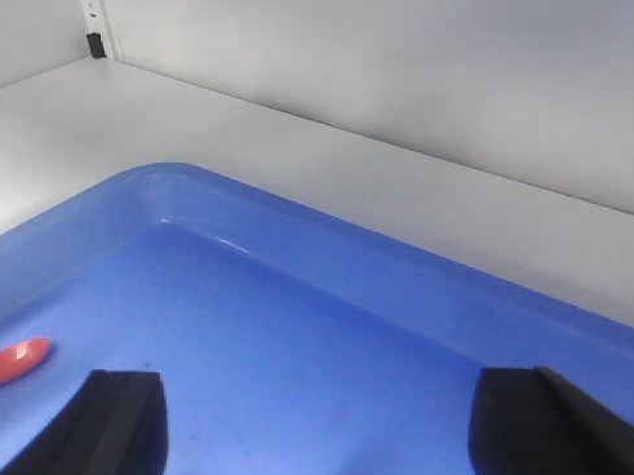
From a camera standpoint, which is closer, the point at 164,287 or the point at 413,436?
the point at 413,436

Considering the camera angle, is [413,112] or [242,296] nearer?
[242,296]

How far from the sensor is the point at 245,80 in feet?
1.731

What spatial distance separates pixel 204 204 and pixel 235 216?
2.3 centimetres

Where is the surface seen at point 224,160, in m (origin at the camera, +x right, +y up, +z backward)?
(-0.065, 0.053, -0.445)

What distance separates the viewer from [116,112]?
52.1 cm

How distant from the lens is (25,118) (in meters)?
0.525

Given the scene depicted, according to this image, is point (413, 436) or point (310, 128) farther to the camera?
point (310, 128)

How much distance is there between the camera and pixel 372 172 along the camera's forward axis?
422 millimetres

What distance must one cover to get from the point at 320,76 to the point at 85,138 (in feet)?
0.603

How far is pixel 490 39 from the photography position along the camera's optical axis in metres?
0.376

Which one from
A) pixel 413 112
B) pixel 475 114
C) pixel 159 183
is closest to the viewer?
pixel 159 183

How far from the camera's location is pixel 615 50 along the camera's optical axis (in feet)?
1.098

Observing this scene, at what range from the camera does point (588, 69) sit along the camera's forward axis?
34.8 centimetres

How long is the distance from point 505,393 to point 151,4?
0.541 meters

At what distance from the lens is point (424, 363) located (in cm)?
27.5

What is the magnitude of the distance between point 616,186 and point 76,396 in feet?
1.135

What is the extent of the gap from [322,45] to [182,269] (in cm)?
21.0

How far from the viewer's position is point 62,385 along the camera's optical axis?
278mm

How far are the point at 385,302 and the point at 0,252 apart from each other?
189 millimetres

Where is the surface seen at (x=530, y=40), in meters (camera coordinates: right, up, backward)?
(0.120, 0.111, -0.361)

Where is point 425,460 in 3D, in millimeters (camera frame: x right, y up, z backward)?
(40, -83, -237)

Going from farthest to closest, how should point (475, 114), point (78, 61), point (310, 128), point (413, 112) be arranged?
1. point (78, 61)
2. point (310, 128)
3. point (413, 112)
4. point (475, 114)
